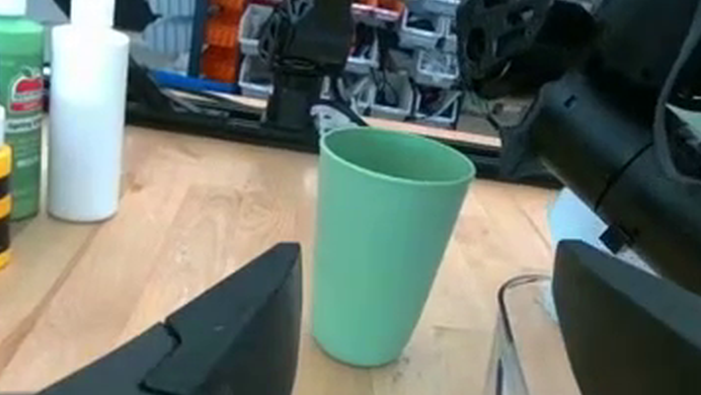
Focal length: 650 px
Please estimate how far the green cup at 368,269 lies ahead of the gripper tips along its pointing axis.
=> 20.3 cm
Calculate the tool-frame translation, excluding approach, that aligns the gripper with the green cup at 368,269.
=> left: 0.9 cm, down: 11.9 cm
